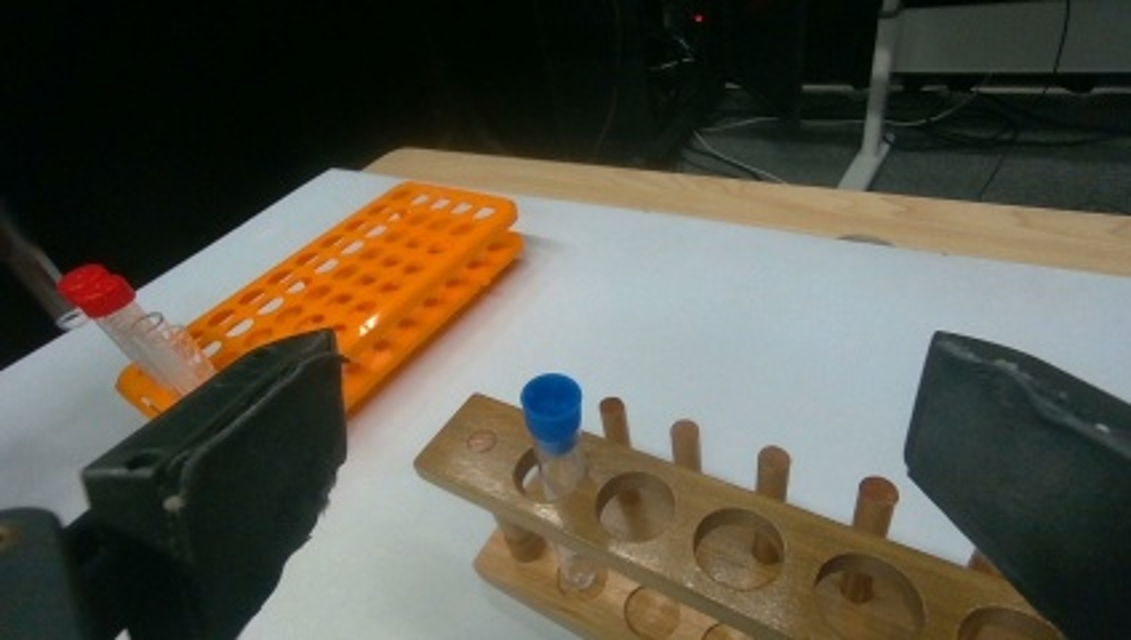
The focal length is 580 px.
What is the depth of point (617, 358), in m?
0.333
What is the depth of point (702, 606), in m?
0.145
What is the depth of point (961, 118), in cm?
168.5
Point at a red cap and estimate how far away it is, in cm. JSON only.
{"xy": [97, 289], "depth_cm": 26.1}
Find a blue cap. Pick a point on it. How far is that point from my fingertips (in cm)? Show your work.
Where the fingertips would meet: pixel (610, 353), depth ≈ 11.2 cm
Blue cap: pixel (550, 393), depth ≈ 15.7 cm
Forward = object depth - fingertip depth = 15.7 - 11.2 = 4.5 cm
Right of the fingertips ≈ -1.3 cm
Down from the fingertips ≈ 1.3 cm
Distance = √(forward² + right² + down²) = √(4.5² + (-1.3)² + 1.3²) = 4.9 cm
